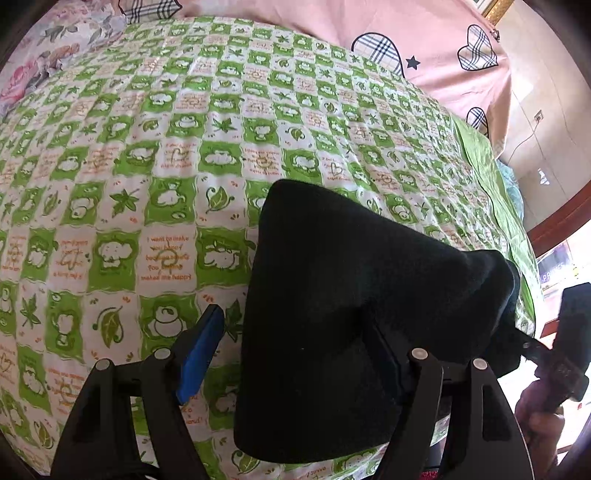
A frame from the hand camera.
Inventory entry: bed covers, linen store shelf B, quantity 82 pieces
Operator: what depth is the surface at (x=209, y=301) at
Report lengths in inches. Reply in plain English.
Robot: It's 5.3 inches away.
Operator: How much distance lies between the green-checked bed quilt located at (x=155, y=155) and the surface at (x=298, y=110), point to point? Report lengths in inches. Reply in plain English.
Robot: It's about 7.5 inches.
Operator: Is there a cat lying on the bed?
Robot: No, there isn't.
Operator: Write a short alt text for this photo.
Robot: Black gripper jaws reach toward a folded dark cloth on a bed with a patterned cover.
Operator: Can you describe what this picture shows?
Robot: A folded black piece of fabric lies on a green and white checked bed cover with animal and leaf designs, with black gripper parts in the foreground and pink heart-patterned fabric behind.
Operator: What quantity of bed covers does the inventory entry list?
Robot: The entry lists 82 pieces.
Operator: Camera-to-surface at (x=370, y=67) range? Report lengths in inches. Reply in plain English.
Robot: Roughly 14.3 inches from the viewpoint.
